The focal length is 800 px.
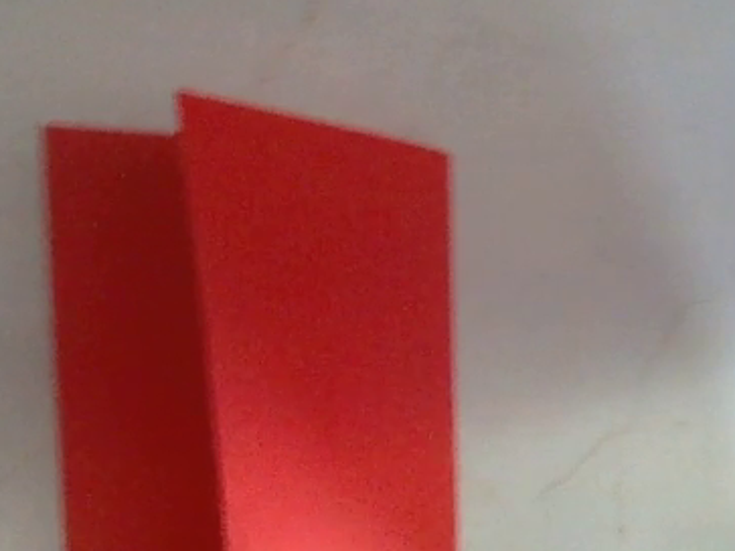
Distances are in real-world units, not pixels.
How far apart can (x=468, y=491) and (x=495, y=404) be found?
0.083 ft

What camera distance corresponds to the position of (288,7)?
0.18 m

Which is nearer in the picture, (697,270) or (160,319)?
(160,319)

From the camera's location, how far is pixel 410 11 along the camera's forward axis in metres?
0.20

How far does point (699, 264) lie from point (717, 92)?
6.0cm

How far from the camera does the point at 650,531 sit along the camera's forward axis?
0.27 meters

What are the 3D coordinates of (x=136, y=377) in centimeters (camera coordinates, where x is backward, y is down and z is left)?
(-16.3, 2.1, 4.6)

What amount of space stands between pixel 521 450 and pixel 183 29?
14.3cm

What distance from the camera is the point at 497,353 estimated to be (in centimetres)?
22.0

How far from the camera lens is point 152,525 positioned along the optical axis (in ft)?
0.54

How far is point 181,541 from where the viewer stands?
6.60 inches

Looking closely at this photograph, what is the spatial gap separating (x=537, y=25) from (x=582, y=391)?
10.9 cm

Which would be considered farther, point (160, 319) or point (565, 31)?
point (565, 31)

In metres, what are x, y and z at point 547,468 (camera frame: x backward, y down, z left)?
(-0.235, 0.059, -0.055)

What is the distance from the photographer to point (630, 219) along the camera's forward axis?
0.25 metres

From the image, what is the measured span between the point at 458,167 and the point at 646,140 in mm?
80

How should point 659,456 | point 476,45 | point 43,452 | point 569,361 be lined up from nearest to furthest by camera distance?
point 43,452, point 476,45, point 569,361, point 659,456

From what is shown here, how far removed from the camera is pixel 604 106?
0.785ft

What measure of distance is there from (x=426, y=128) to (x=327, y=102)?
0.03 metres

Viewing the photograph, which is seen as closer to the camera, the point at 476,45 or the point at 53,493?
the point at 53,493

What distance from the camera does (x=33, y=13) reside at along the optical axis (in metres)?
0.15

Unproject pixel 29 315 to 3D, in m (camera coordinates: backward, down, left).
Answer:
(-0.152, 0.008, 0.062)

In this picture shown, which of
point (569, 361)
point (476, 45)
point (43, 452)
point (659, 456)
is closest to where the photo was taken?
point (43, 452)
